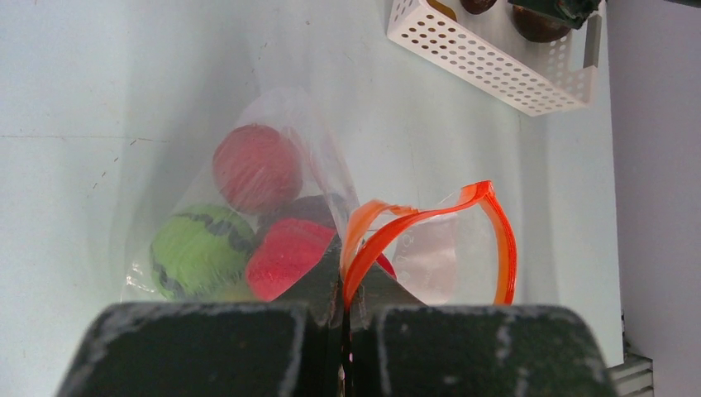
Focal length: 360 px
1. In this picture, how far from the camera is the spot at pixel (538,294)? A rough figure will do.
Approximately 52 cm
2. Depth of the spot at pixel (282,175) from the viewer? A rough figure will do.
Approximately 35 cm
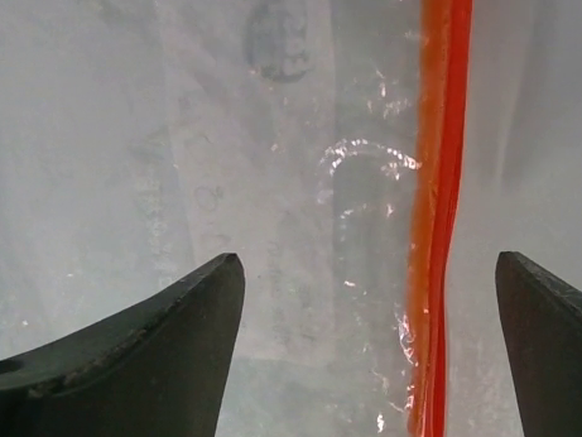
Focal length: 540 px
3. In this picture, how far from the camera is the spot at pixel (229,240)? A rough figure will do.
Approximately 19 cm
4. Depth of the spot at pixel (486,195) from the viewer? A rough figure will do.
Approximately 15 cm
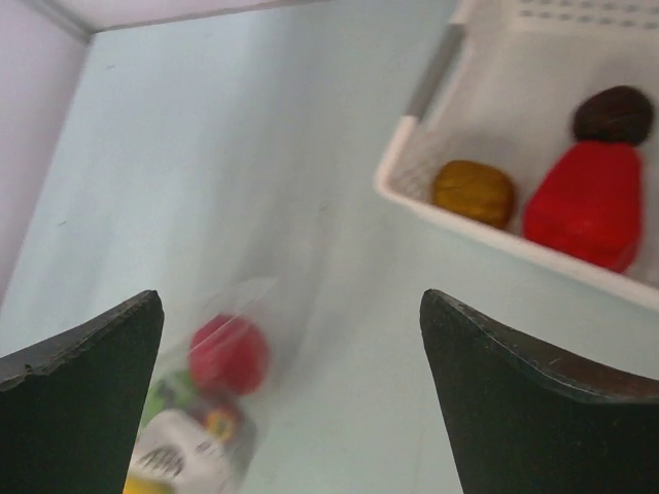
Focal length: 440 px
5. In this picture, how far from the camera is the spot at pixel (259,191)? A rough figure will do.
Approximately 50 cm
6. Depth of the spot at pixel (441,420) from the viewer? A rough figure will do.
Approximately 36 cm
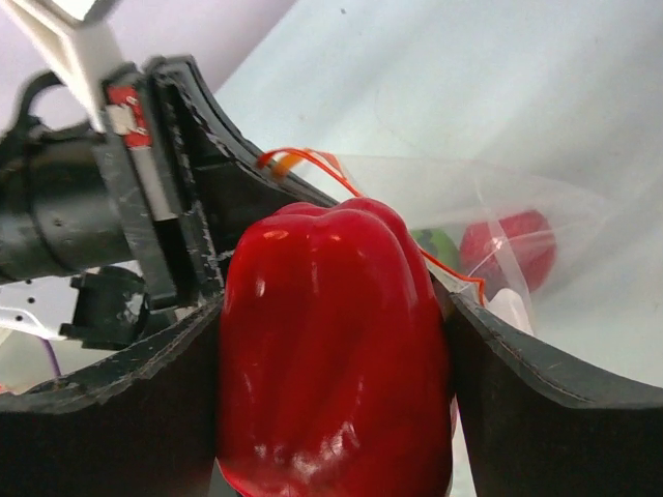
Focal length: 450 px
7. In this picture, how far from the camera is the spot at pixel (559,197)? A rough figure will do.
Approximately 39 cm
8. Depth of the spot at pixel (534,303) from the viewer? A rough figure will do.
Approximately 38 cm
